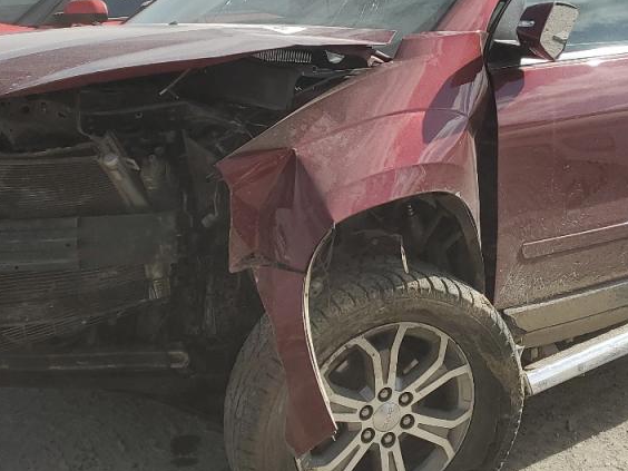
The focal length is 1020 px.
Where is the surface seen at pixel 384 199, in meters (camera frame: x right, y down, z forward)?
(0.18, -0.09, 2.66)

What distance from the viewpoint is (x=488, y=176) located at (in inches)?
117

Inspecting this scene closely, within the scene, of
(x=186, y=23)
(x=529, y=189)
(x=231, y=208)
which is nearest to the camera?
(x=231, y=208)

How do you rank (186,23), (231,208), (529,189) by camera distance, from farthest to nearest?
1. (186,23)
2. (529,189)
3. (231,208)

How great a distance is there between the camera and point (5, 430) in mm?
3726

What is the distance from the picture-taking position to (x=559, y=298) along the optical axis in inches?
129

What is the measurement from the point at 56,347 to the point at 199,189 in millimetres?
630

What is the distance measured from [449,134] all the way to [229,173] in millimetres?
692

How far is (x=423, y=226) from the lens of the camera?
10.0 ft

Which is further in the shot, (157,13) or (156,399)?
(157,13)

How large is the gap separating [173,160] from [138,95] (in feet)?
0.74

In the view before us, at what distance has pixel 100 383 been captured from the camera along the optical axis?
3.04 m

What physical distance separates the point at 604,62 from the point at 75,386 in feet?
6.27

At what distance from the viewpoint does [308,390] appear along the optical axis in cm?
257

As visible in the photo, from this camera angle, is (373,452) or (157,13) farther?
(157,13)

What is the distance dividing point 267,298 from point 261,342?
1.03ft

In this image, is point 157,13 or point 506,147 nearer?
point 506,147

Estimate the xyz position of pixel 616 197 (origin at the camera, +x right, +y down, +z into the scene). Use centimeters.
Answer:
(98, -12, 328)

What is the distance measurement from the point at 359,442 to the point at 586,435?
109 centimetres

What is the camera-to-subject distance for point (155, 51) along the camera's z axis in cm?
275

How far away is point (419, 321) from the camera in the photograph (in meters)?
2.89

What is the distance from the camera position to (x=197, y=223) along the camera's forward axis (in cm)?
295

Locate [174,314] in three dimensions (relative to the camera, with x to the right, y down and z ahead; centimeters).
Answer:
(-41, 23, 307)
